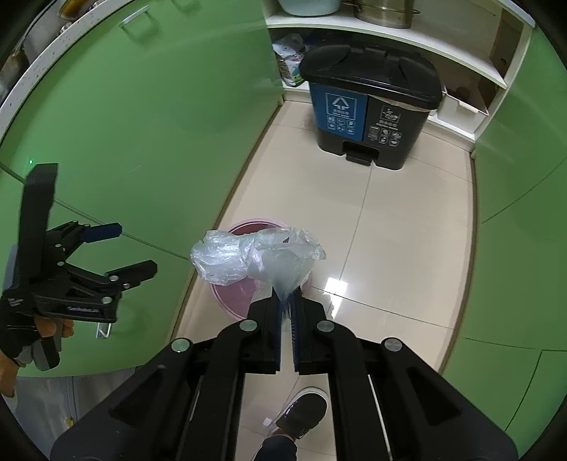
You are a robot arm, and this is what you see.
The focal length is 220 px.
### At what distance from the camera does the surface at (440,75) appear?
52.2 centimetres

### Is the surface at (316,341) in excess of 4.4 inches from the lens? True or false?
False

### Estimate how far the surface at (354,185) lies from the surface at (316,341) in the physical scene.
73.4 centimetres

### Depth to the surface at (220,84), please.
50.2 centimetres

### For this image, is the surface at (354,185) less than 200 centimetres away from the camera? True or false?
True

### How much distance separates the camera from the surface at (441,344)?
50.5 centimetres

